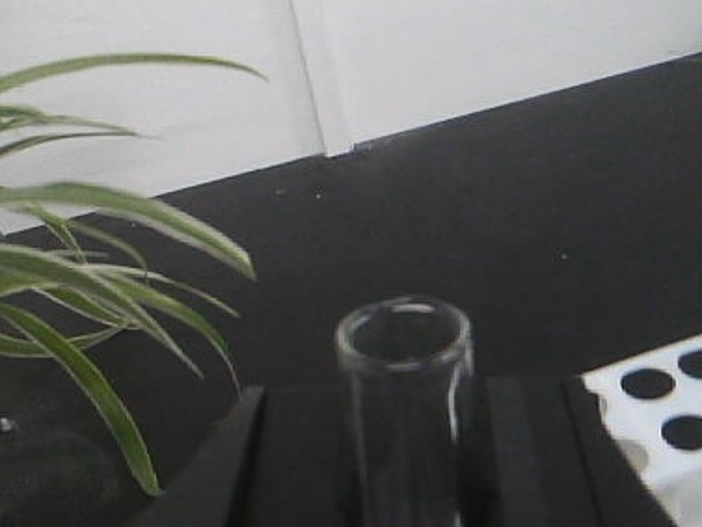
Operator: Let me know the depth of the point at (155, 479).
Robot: 0.539m
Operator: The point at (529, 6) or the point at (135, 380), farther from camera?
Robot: the point at (529, 6)
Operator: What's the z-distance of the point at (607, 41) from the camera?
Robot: 0.898m
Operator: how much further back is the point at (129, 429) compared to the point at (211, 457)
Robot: 0.470m
